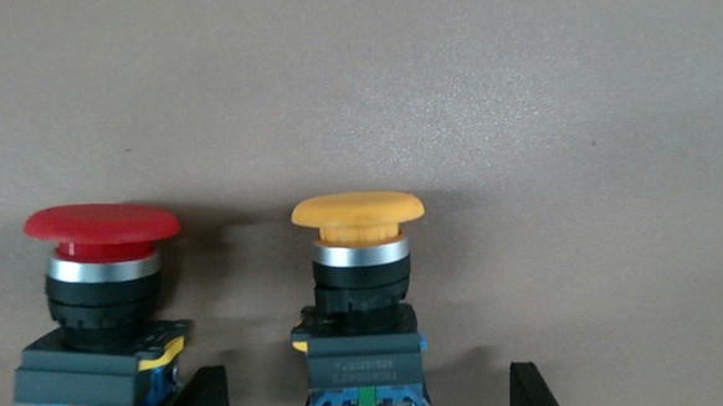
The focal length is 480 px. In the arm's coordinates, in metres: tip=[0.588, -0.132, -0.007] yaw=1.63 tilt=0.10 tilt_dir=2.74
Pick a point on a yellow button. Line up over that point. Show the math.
Yellow button: at (352, 217)
Going straight down, the gripper lands at: (368, 373)
Gap right in the image ≈ -0.004 m
Gap up in the image ≈ 0.054 m
Image right, in the arm's axes = (cos(yaw), sin(yaw)) = (cos(1.63), sin(1.63)) = (-0.059, 0.998)
Image up, in the arm's axes = (-sin(yaw), cos(yaw)) = (-0.998, -0.059)
Move = gap right × image right + gap up × image up = -0.004 × (-0.059, 0.998) + 0.054 × (-0.998, -0.059) = (-0.054, -0.007) m
Goal = tip + move = (0.588, -0.132) + (-0.054, -0.007) = (0.534, -0.139) m
Distance to move = √((-0.054)² + (-0.007)²) = 0.054 m
Lined up before moving (within 0.02 m)? 0.054 ≥ 0.02, so no
